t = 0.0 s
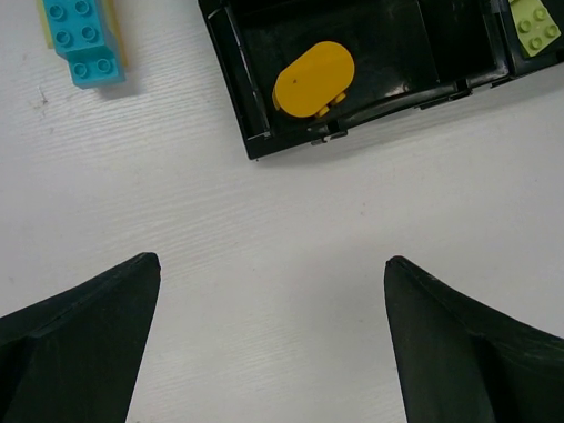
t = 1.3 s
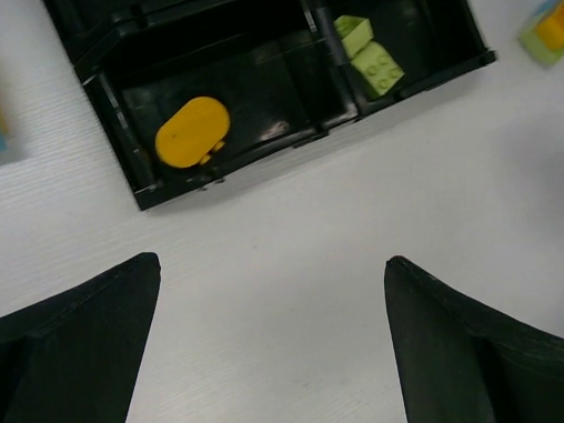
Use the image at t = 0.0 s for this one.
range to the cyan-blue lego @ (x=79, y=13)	0.269 metres.
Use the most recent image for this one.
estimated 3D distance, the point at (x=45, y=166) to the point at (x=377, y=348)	0.338 metres.
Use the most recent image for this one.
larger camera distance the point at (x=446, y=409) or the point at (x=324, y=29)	The point at (x=324, y=29).
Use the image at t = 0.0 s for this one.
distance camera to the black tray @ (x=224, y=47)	0.303 metres.
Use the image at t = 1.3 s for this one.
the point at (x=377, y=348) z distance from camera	0.423 metres.
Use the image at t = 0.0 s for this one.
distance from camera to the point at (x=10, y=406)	0.070 metres.
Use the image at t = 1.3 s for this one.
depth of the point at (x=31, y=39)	0.342 metres.
